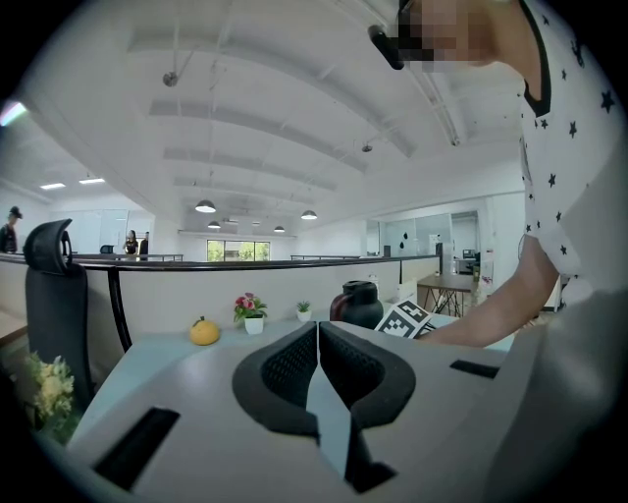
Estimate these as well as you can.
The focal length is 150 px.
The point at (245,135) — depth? Roughly 2.68 m
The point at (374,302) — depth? Roughly 0.38 m
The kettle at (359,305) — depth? Roughly 0.37 m
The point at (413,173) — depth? Roughly 3.12 m
